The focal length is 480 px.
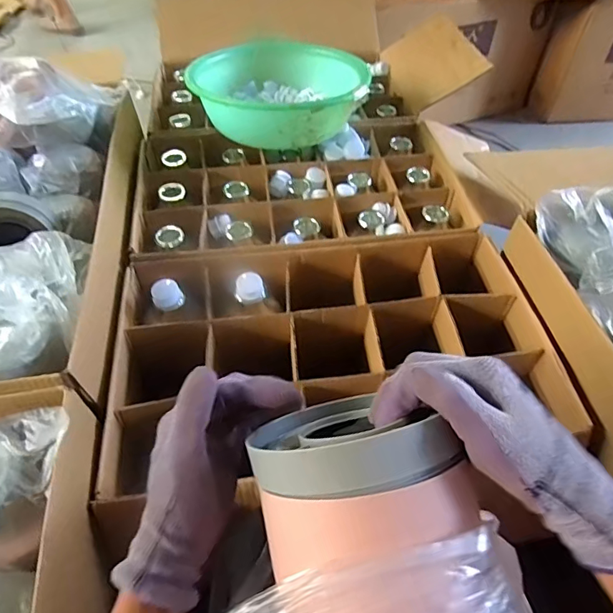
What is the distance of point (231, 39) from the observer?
1.009 metres

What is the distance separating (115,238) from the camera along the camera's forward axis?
0.684 m

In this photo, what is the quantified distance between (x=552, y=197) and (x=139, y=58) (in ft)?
4.034

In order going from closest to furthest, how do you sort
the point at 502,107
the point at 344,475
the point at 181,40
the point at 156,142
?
the point at 344,475, the point at 156,142, the point at 181,40, the point at 502,107

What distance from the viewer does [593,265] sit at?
0.590m

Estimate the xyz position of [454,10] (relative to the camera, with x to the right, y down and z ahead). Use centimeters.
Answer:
(37.4, -74.7, 120.4)

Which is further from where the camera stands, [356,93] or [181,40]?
[181,40]

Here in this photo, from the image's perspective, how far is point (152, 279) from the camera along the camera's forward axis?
697 mm

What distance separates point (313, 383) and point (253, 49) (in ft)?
2.091

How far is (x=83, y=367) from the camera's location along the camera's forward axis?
1.784 ft

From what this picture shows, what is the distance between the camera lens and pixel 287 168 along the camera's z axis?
2.868ft

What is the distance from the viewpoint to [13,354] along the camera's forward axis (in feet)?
1.641

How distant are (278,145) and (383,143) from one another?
0.224 m

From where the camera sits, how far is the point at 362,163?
88.1cm

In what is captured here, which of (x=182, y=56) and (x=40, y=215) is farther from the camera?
(x=182, y=56)

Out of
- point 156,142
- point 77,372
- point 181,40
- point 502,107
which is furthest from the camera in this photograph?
point 502,107

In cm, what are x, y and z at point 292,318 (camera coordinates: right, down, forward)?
(-1.9, 1.7, 64.9)

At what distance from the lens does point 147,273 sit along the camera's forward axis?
692mm

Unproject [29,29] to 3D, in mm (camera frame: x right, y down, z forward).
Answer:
(-795, -795, 1368)

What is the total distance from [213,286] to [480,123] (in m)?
1.213

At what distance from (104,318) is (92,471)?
0.196 m

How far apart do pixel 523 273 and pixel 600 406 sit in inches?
8.27

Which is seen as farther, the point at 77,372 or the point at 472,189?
the point at 472,189
